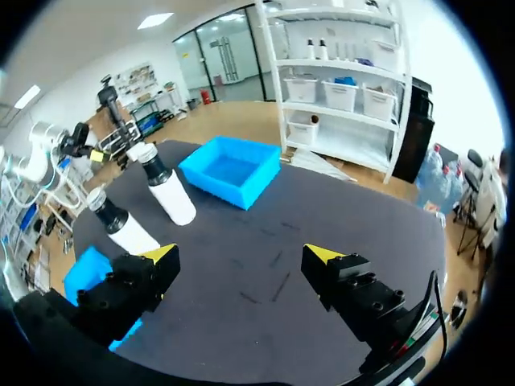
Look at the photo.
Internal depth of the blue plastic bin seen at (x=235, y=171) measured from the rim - 7 centimetres
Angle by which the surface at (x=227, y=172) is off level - 1 degree
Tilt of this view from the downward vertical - 45 degrees
